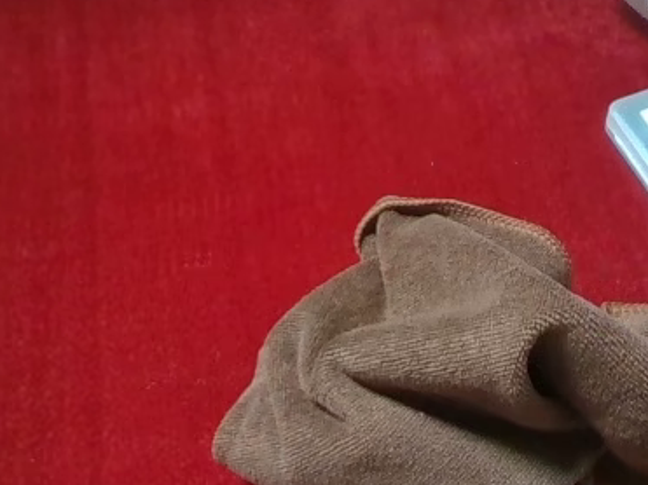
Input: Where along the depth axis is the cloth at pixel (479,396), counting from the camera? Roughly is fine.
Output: Roughly 0.31 m from the viewpoint.
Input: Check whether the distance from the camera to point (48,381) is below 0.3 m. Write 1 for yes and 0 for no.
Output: 0
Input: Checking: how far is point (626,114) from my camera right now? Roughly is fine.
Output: The camera is 0.45 m from point (626,114).
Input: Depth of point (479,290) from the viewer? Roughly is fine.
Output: Approximately 0.32 m.
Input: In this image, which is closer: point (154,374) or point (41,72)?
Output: Point (154,374), it seems.
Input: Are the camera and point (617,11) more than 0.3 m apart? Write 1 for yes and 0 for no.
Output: 1
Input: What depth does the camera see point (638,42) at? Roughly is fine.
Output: Approximately 0.49 m.
